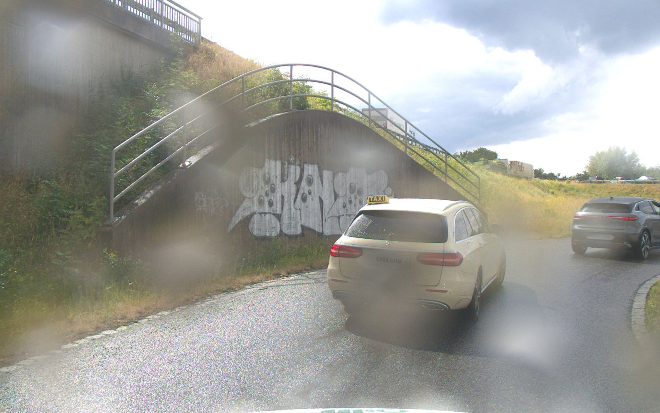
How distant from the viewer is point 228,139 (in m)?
12.6

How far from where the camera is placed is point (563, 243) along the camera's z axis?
17327 millimetres

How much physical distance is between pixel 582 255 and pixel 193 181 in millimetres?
10021

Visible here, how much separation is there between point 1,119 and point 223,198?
5850mm

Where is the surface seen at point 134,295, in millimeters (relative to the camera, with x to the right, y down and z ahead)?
(-2856, 1247, 7902)

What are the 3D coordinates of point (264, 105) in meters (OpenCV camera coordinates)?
(-1.77, -2.32, 13.80)

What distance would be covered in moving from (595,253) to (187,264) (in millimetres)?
10444

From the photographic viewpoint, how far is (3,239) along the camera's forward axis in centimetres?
970

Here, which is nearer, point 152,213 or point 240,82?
point 152,213

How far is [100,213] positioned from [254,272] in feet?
9.61

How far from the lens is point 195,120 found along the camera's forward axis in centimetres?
1424

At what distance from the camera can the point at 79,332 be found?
619cm

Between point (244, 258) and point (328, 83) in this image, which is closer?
point (244, 258)

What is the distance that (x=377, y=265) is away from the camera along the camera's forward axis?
21.2ft

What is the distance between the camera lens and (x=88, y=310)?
742cm

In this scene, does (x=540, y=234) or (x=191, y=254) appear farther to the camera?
(x=540, y=234)

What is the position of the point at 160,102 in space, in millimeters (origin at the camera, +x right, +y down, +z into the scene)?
(-4396, -2395, 13900)

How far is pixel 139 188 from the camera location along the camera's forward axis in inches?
435

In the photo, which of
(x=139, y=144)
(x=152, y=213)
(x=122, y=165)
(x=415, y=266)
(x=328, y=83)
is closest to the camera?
(x=415, y=266)

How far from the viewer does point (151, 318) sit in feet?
22.5

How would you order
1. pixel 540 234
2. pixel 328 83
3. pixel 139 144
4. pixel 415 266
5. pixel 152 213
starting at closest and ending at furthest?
1. pixel 415 266
2. pixel 152 213
3. pixel 139 144
4. pixel 328 83
5. pixel 540 234

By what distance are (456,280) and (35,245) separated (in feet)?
24.2

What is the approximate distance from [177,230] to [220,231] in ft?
4.17
